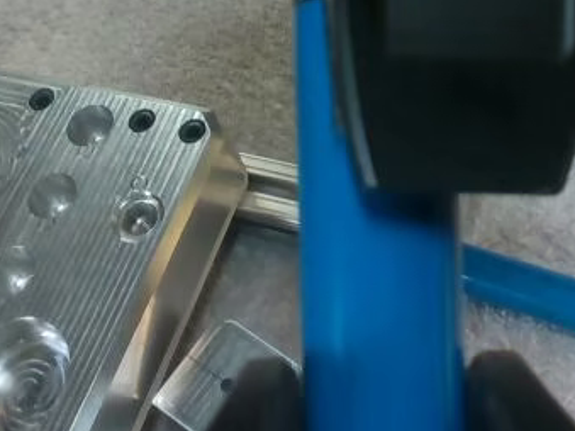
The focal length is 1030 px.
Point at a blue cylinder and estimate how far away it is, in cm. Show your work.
Location: (380, 284)
Opposite edges: (302, 254), (460, 251)
Apparent span = sqrt((460 - 302)^2 + (254 - 251)^2) = 158 px
Real span: about 1.5 cm
Depth = focal length * real span / apparent span = 1030 * 1.5 / 158 = 9.8 cm
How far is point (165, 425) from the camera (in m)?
0.381
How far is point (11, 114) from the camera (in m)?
0.403
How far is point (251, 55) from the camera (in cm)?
46.7
